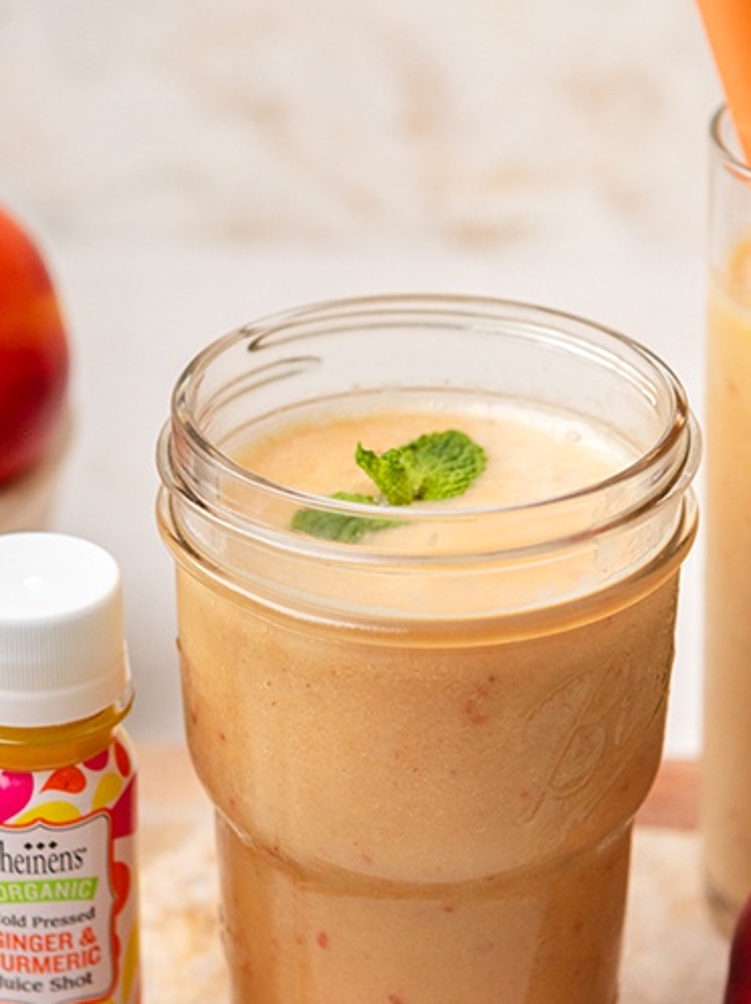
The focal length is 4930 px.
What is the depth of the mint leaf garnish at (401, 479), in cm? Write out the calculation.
Edge pixels: (291, 525), (478, 443)
Physical span ≈ 3.2 cm
Apparent span = √((478 - 291)² + (525 - 443)²) = 204 px
Distance = focal length · physical span / apparent span = 4930 · 3.2 / 204 = 77.3 cm
